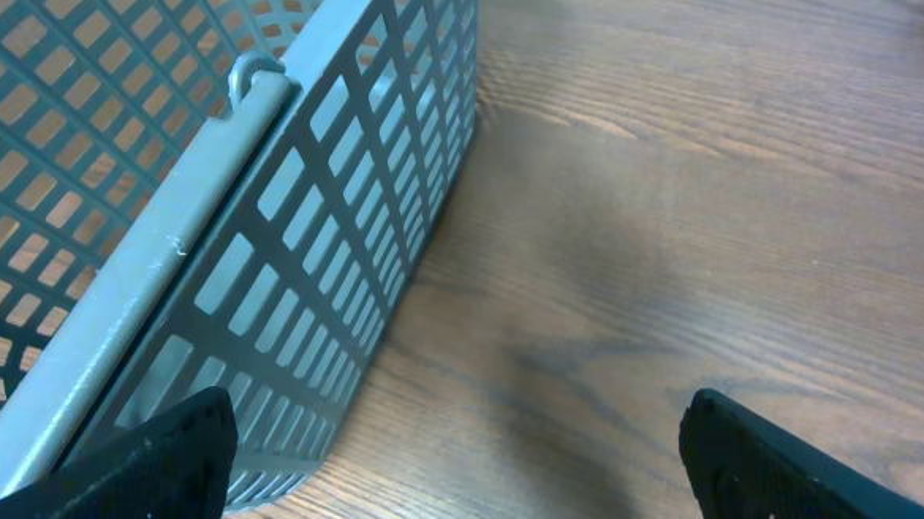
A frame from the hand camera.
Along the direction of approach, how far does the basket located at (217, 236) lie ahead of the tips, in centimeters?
4.2
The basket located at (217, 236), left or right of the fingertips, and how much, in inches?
2.3 left
